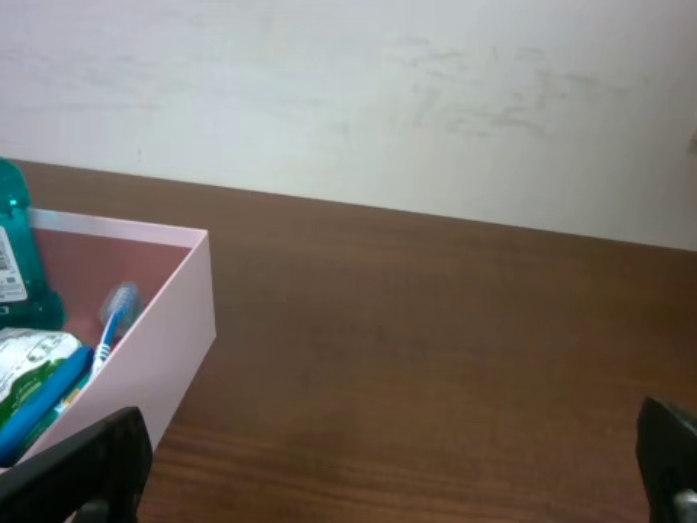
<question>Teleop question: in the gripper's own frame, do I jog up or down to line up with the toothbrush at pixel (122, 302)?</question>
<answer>Down.</answer>
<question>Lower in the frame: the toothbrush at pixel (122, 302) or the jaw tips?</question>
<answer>The jaw tips.</answer>
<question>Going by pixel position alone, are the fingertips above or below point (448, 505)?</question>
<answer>Above.</answer>
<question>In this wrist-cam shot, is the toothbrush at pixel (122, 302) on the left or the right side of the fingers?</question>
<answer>Left.</answer>
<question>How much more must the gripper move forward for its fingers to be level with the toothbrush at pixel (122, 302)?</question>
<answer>~21.1 centimeters.</answer>
